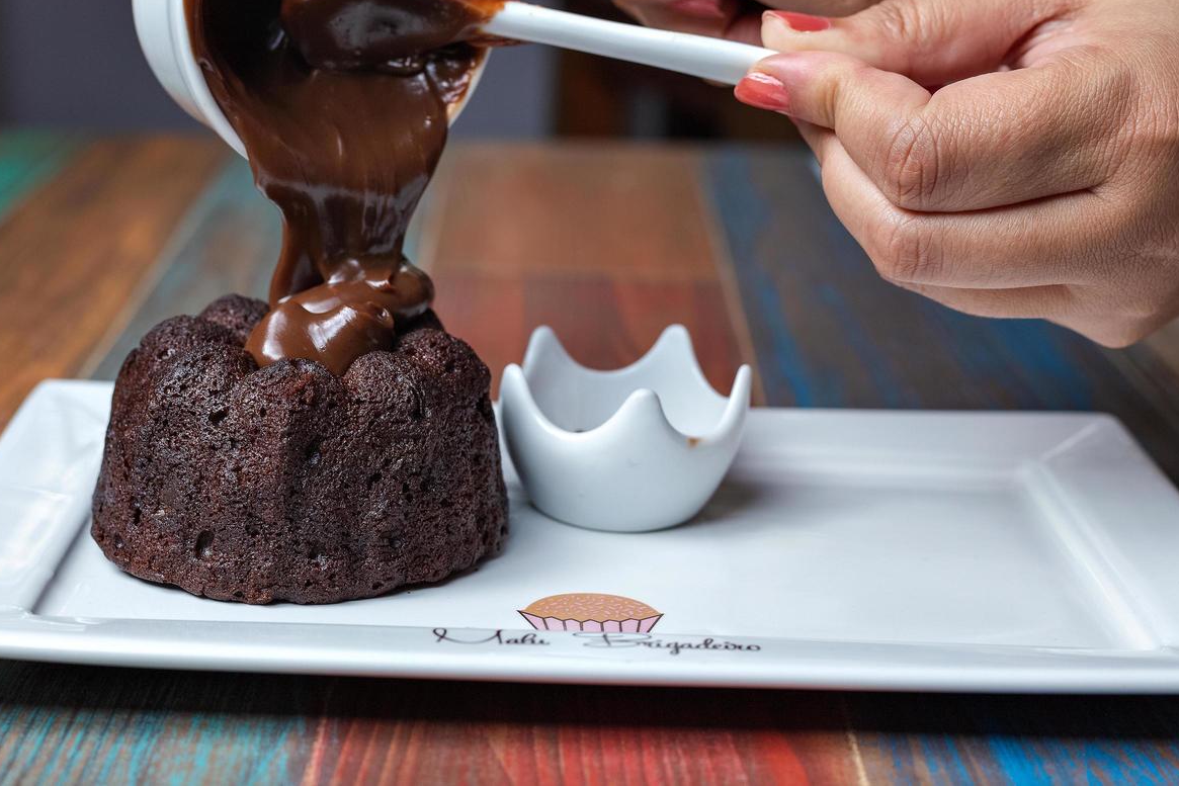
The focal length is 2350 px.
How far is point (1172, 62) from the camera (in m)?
0.492
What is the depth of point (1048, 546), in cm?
53.0
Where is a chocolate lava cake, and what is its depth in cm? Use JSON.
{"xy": [297, 463], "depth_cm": 49.1}
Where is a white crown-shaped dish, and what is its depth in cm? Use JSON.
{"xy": [620, 433], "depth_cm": 51.9}
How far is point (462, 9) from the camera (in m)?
0.518
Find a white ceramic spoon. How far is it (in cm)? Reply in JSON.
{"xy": [628, 44], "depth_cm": 50.7}
